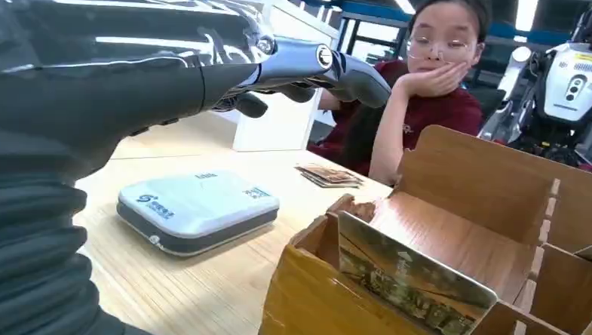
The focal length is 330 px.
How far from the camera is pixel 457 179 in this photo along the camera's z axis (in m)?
0.235

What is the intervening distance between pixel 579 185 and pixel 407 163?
0.346 feet

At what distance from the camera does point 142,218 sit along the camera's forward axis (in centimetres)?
23.3

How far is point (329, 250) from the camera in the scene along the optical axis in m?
0.167

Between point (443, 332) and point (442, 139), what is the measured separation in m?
0.157

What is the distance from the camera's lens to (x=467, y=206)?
23.3 cm

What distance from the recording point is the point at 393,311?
0.403 ft

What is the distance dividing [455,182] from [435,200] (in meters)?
0.019

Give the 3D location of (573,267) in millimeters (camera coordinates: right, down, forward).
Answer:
(132, 47, 151)

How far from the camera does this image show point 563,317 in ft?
0.506

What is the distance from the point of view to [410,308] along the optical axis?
117mm

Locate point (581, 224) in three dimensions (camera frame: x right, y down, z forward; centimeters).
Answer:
(17.7, 3.5, 19.8)

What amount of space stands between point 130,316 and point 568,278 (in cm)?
22.2

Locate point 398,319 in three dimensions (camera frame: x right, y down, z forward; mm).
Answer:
(39, 58, 121)

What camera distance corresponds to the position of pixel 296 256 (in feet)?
0.484

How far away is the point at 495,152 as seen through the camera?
22.0 cm
